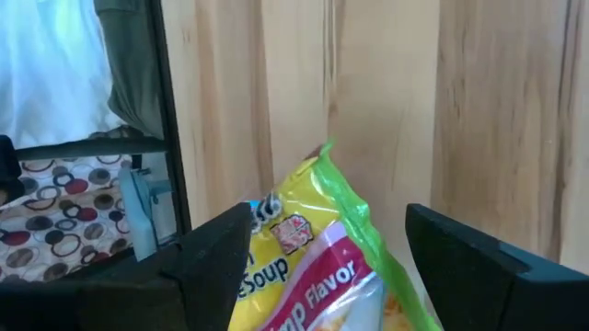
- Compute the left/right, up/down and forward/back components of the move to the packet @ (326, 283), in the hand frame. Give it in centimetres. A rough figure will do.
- 0 centimeters left, 2 centimeters down and 1 centimeter back
